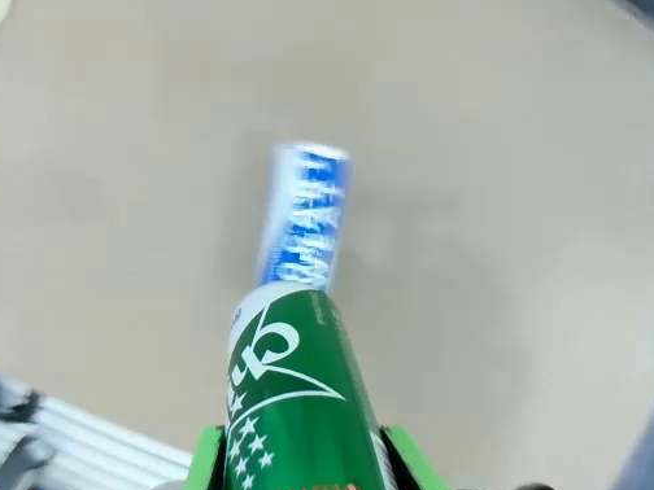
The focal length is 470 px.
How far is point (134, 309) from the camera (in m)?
0.404
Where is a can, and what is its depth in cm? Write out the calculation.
Location: (308, 195)
Edge pixels: (267, 210), (341, 223)
Apparent size = sqrt((341 - 267)^2 + (223 - 210)^2) = 75 px
Actual size: about 5.5 cm
Depth = focal length * actual size / apparent size = 470 * 5.5 / 75 = 34.5 cm
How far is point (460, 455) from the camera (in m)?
0.416
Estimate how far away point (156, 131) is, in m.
0.366
